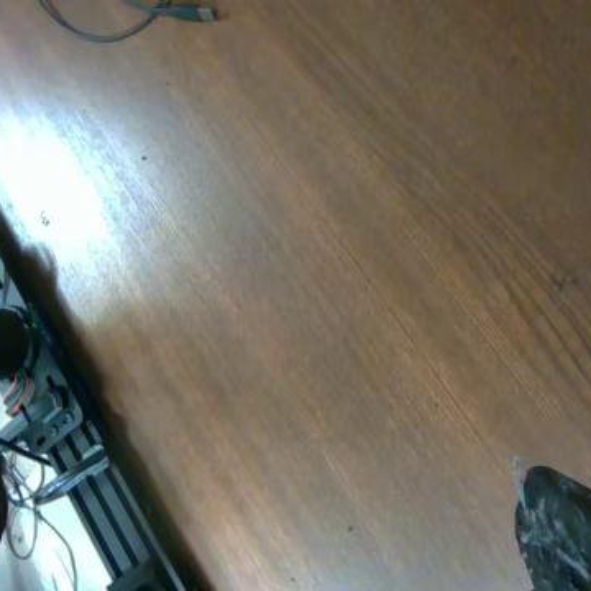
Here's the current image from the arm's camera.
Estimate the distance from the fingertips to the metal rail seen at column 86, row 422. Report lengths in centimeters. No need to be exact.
40
